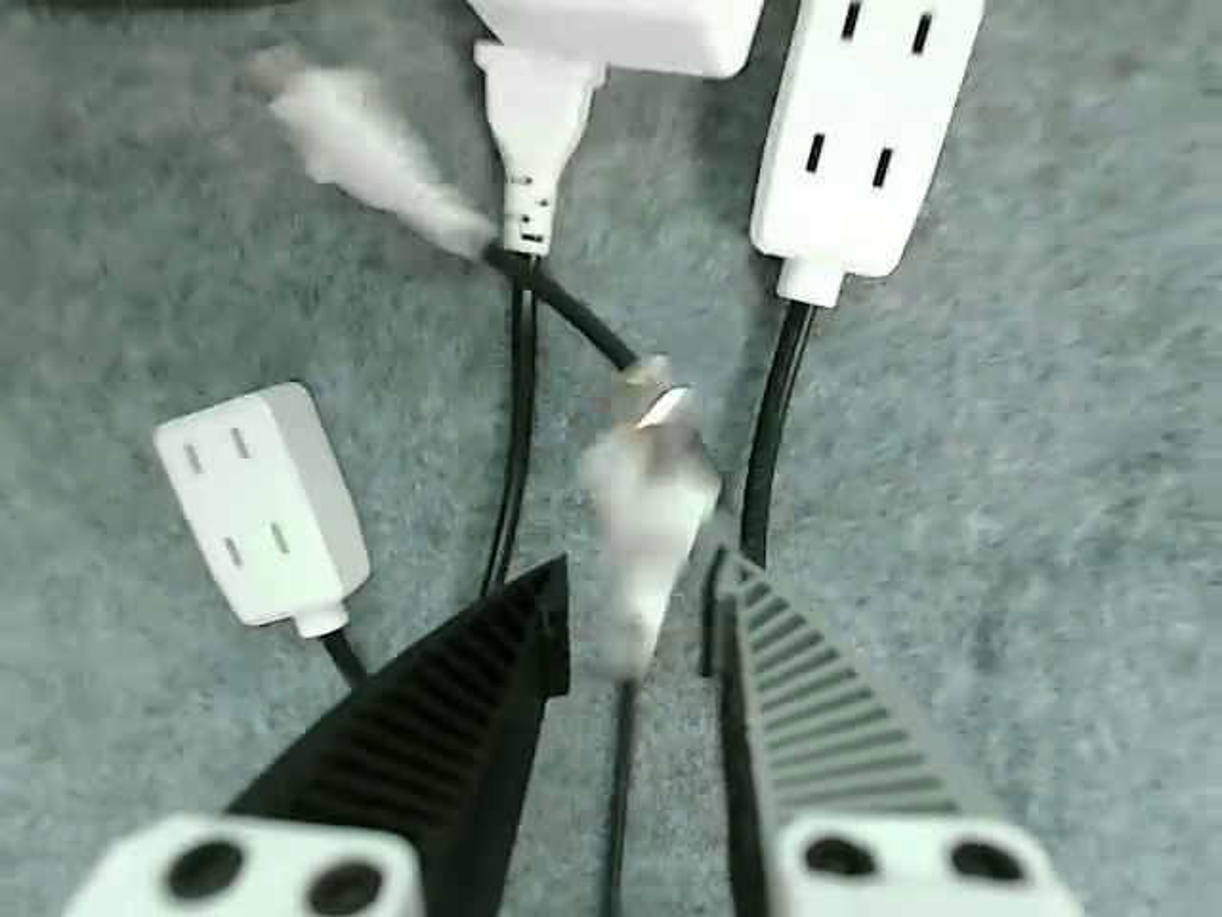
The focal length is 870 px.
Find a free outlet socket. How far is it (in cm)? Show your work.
Location: (869, 123)
Endpoints: (772, 115), (936, 164)
Size in the image = sqrt((936 - 772)^2 + (164 - 115)^2) = 171 px
True size ≈ 3.0 cm
Depth = focal length * true size / size in the image = 870 * 3.0 / 171 = 15.3 cm
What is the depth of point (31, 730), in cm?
22.6
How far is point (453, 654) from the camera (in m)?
0.106
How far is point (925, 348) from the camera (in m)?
0.177
